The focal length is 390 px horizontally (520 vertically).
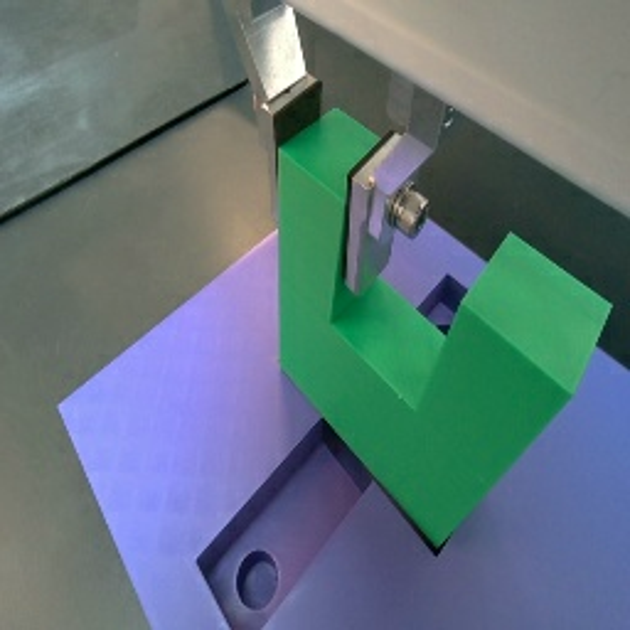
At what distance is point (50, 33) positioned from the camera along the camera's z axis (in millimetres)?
375

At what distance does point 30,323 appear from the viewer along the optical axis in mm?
295

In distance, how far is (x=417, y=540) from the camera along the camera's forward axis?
164 millimetres

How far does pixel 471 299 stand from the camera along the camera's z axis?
10.2cm

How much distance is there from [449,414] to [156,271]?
266 mm

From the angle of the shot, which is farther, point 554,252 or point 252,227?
point 252,227

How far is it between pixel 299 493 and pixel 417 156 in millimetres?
138

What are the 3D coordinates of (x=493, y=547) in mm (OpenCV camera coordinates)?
(79, 74, 162)

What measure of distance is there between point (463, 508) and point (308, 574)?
66 millimetres

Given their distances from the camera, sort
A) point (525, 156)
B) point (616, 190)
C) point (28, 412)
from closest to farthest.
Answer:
point (616, 190) → point (28, 412) → point (525, 156)

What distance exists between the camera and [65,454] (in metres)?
0.243

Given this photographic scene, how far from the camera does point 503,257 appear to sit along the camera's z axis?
109mm

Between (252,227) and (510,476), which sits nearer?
(510,476)

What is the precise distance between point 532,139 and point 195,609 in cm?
16.4

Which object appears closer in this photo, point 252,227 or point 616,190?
point 616,190

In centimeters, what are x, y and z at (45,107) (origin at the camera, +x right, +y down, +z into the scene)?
(-25.5, -15.1, 36.9)

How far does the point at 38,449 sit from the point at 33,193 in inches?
8.25

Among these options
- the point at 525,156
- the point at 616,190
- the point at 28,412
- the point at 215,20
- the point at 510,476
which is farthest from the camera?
the point at 215,20

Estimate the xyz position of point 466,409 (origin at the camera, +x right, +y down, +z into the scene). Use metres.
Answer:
(0.048, 0.022, 0.116)

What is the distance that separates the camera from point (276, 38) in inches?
4.77

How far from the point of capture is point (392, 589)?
15.5 cm

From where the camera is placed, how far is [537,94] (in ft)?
0.207

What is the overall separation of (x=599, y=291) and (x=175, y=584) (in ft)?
0.986
